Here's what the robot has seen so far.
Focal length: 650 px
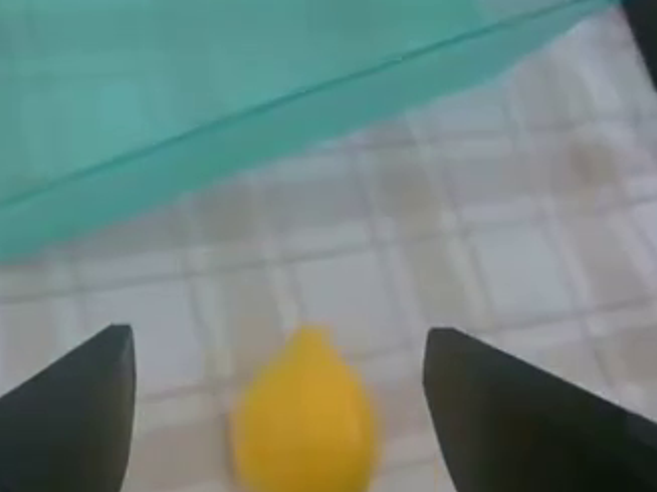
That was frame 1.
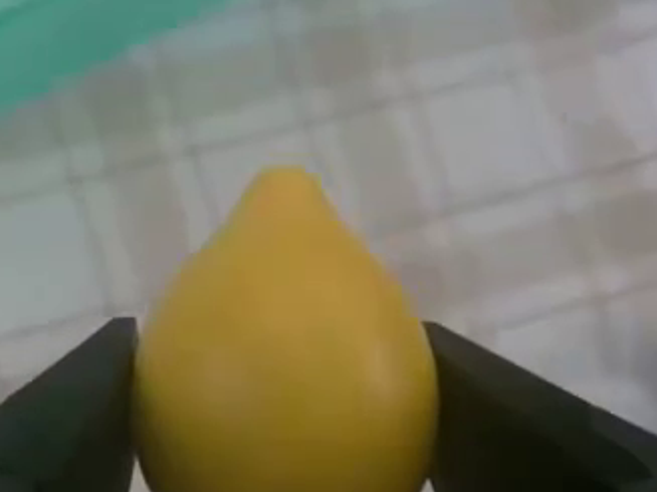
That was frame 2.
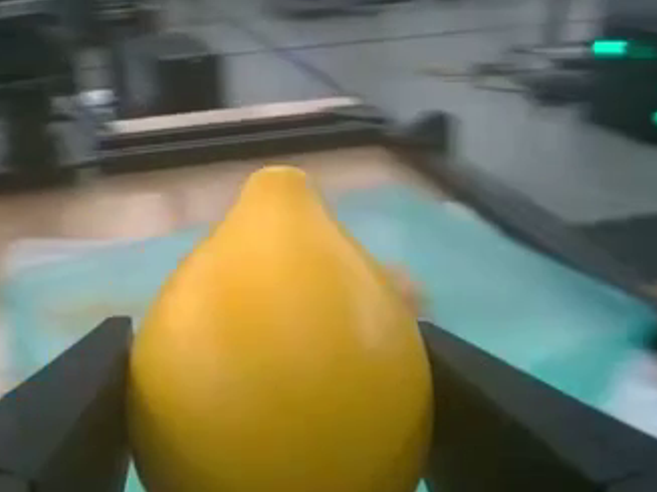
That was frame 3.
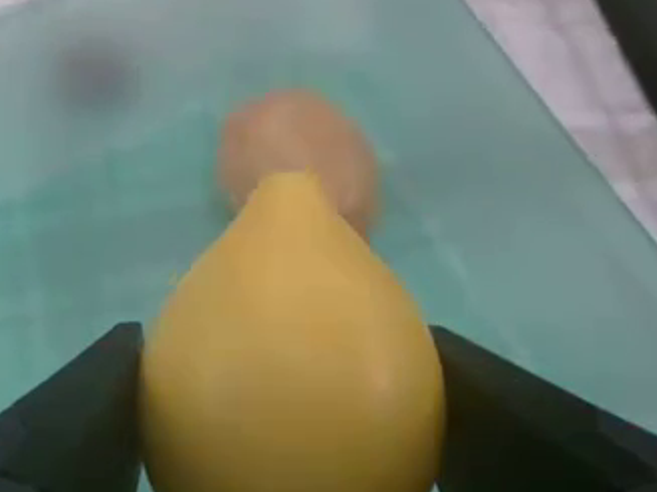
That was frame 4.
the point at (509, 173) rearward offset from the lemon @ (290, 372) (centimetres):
15
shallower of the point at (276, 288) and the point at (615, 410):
point at (276, 288)
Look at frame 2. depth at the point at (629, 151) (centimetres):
23
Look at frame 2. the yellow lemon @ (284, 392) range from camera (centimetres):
8
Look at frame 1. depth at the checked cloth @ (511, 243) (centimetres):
27
